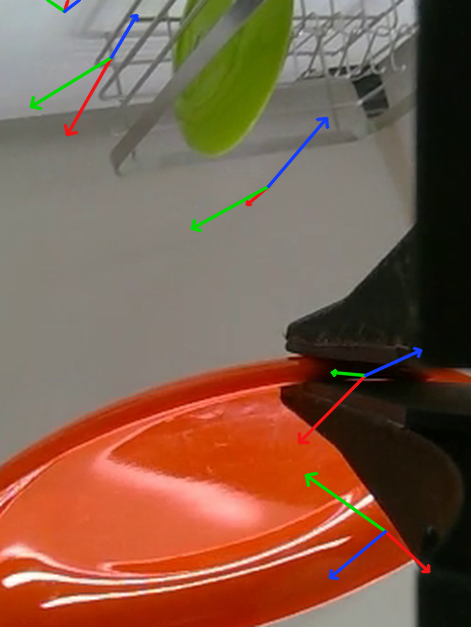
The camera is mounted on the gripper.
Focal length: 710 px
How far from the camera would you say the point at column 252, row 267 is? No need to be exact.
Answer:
Roughly 780 millimetres.
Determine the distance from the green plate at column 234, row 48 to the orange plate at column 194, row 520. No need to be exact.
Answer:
Roughly 333 millimetres.
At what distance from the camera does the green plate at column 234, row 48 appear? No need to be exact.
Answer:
Roughly 451 millimetres.
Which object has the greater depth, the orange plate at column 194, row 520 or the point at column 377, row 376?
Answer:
The orange plate at column 194, row 520.
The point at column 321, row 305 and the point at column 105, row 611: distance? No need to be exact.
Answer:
Roughly 624 millimetres.
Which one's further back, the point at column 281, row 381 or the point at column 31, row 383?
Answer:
The point at column 31, row 383.
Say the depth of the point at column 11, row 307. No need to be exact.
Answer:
Roughly 641 millimetres.
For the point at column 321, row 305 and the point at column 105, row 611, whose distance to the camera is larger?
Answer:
The point at column 321, row 305.
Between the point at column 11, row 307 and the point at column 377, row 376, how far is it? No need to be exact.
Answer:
Roughly 558 millimetres.
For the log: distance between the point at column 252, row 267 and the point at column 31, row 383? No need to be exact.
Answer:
Roughly 274 millimetres.
